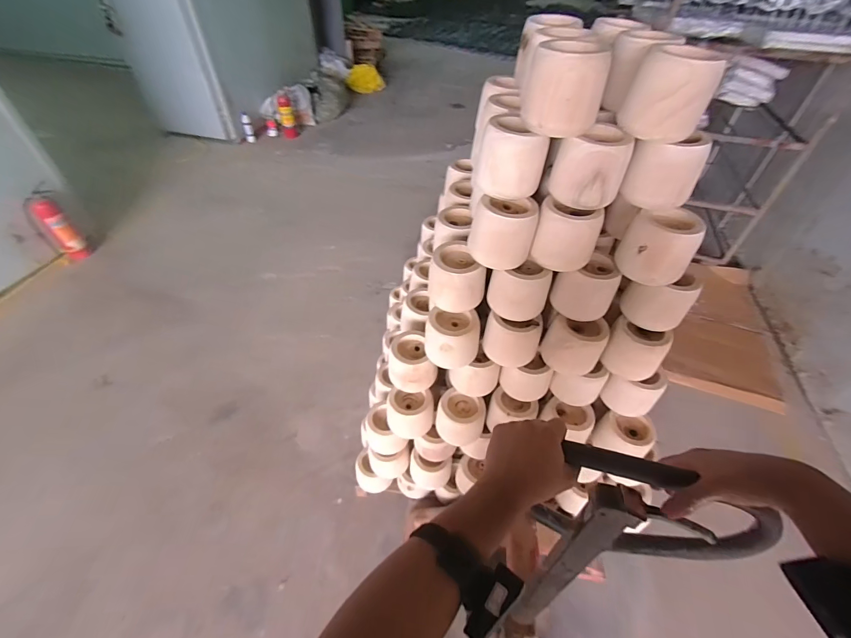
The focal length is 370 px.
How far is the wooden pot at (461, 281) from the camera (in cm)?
89.2
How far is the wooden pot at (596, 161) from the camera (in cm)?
72.3
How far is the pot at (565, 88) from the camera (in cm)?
64.9
